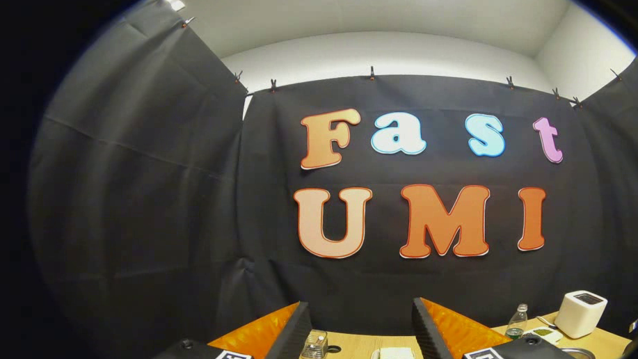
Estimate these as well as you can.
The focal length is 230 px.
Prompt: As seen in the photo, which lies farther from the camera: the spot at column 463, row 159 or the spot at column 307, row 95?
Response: the spot at column 307, row 95

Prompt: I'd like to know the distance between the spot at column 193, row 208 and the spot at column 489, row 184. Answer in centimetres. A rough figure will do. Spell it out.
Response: one hundred eleven centimetres

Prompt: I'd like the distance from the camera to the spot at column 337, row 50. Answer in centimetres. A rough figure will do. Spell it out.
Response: two hundred seven centimetres

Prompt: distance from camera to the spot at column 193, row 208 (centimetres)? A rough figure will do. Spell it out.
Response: seventy centimetres

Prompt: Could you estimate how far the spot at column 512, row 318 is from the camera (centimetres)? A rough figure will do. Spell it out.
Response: thirty-three centimetres

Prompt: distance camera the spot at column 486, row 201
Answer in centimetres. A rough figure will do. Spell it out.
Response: sixty-six centimetres

